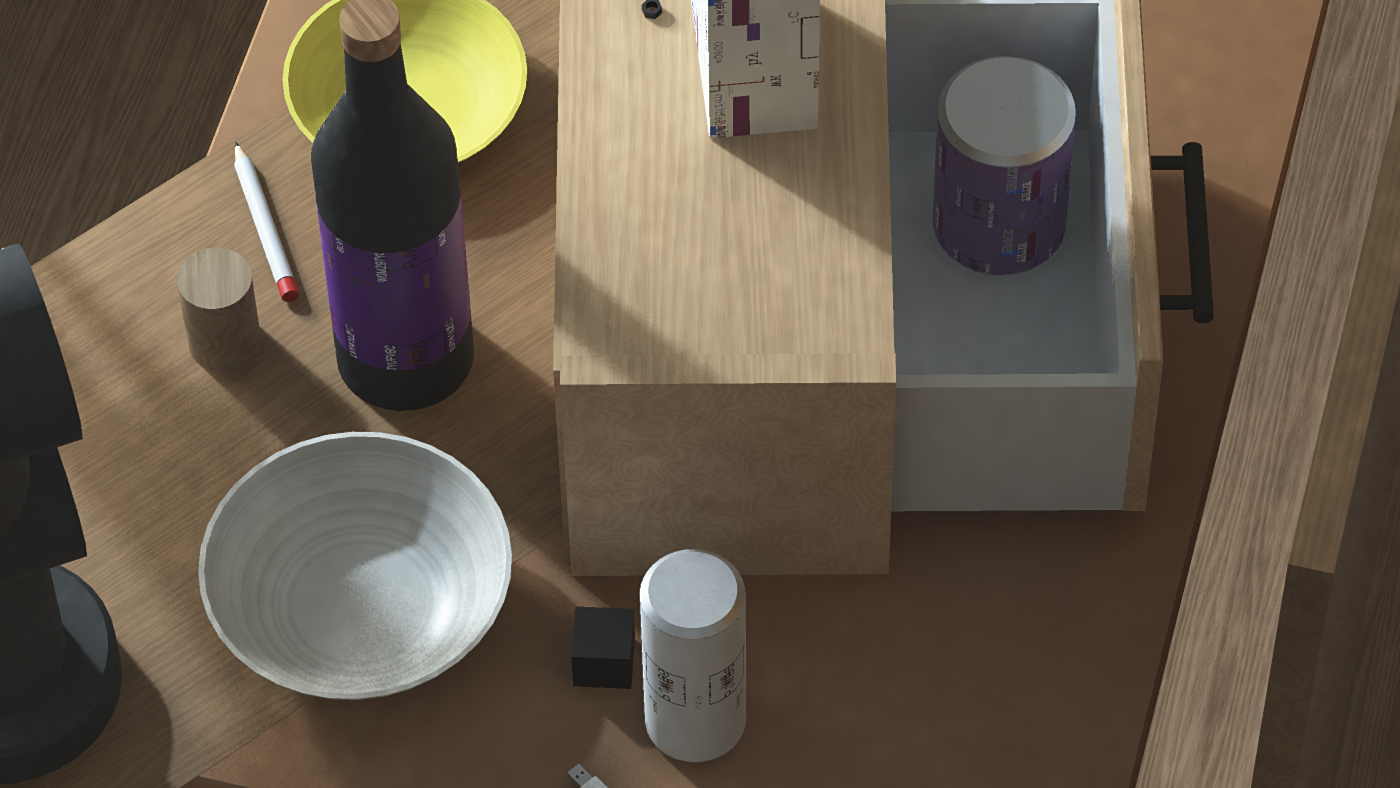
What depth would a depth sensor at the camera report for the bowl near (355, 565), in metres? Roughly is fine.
2.7 m
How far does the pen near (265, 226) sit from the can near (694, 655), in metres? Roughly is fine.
0.4 m
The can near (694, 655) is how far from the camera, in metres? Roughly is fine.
2.5 m
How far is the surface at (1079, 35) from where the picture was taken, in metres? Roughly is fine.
2.7 m
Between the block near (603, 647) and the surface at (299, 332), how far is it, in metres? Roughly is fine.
0.3 m
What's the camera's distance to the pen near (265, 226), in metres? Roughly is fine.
2.8 m
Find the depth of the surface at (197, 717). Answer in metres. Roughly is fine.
2.6 m
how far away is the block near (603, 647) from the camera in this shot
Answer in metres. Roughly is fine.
2.6 m
